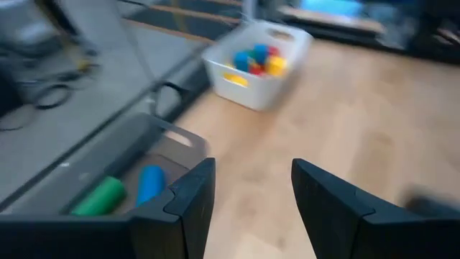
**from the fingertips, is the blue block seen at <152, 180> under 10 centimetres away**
no

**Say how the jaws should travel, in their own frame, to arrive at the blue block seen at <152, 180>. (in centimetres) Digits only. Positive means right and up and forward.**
[-11.7, -11.3, 17.5]

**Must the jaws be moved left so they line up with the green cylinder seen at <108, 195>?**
yes

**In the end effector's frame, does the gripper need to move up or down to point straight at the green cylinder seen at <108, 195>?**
down

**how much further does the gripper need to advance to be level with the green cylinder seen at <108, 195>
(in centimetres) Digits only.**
16.2

